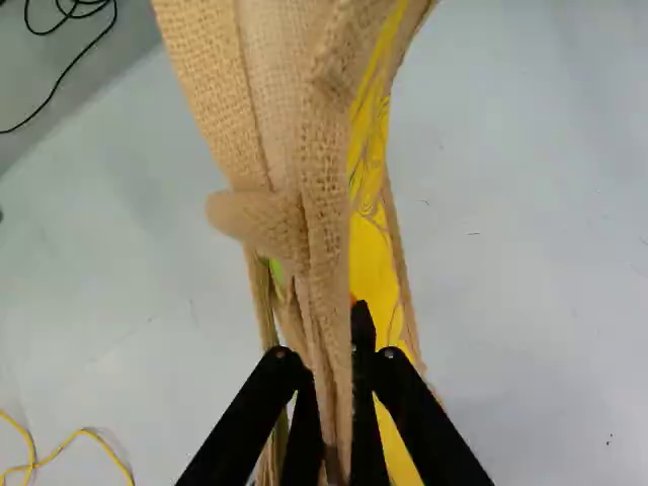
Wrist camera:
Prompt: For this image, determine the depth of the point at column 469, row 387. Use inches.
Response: 27.8 inches.

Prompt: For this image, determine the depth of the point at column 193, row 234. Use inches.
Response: 26.6 inches.

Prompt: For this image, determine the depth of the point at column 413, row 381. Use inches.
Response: 4.3 inches.

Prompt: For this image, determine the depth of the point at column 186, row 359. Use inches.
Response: 27.9 inches.

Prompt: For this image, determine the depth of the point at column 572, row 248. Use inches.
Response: 26.3 inches.

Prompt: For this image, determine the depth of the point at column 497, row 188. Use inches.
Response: 25.9 inches.

